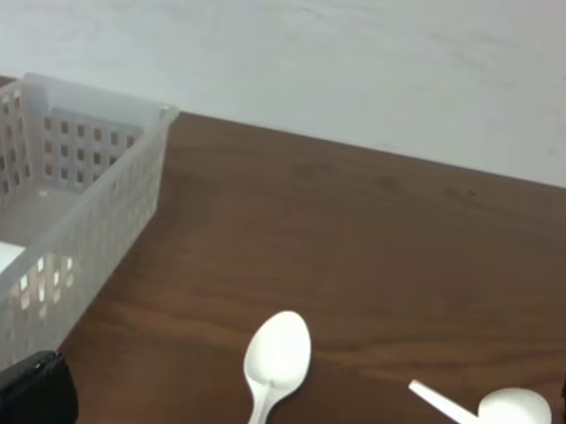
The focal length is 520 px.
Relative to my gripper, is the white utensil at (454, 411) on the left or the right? Should be right.
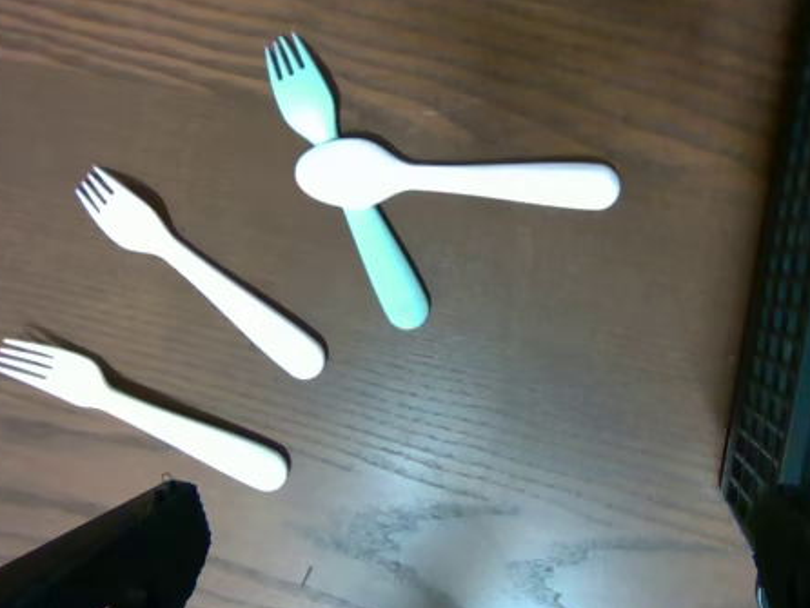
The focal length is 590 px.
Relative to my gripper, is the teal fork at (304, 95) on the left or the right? Should be left.
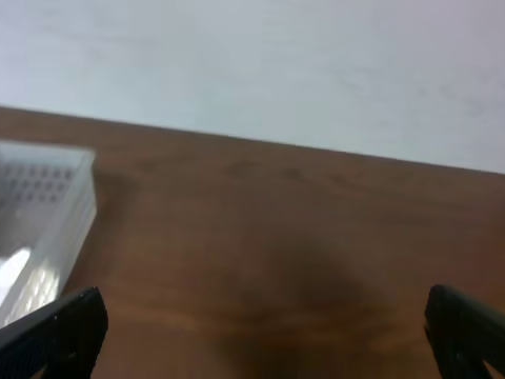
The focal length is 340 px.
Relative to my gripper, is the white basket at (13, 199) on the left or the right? Should be left.
